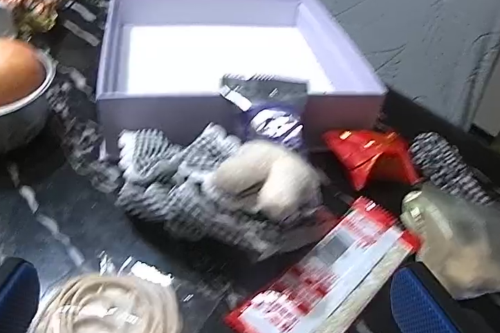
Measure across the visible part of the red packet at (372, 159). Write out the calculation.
Actual span ≈ 3.9 cm
Edges: (369, 130), (375, 180)
Apparent span = √((375 - 369)² + (180 - 130)²) = 50 px
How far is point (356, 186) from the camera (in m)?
0.299
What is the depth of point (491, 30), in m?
0.528
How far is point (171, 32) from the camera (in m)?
0.470
